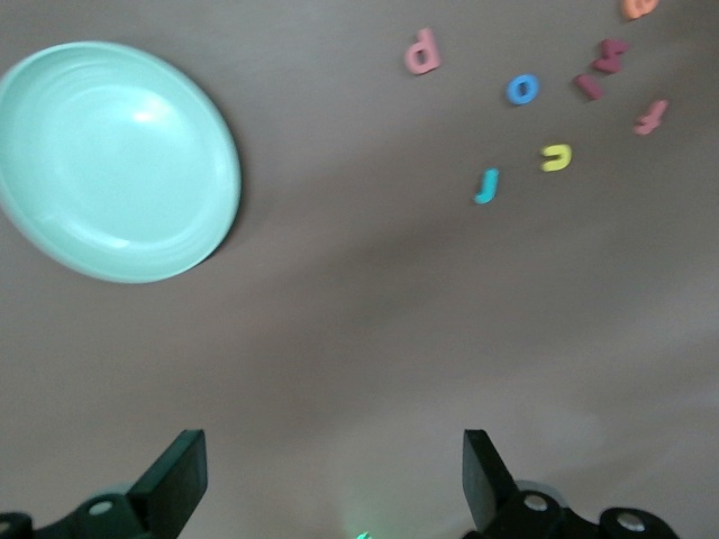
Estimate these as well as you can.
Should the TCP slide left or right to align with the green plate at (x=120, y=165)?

The answer is left.

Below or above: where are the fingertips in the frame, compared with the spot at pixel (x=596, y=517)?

In the frame, the fingertips are above the spot at pixel (x=596, y=517).

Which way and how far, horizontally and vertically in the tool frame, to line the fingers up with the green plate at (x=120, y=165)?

The gripper should go 204 millimeters left and 139 millimeters up.

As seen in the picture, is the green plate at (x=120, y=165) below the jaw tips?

No.

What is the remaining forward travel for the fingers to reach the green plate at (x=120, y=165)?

That'd be 231 millimeters.

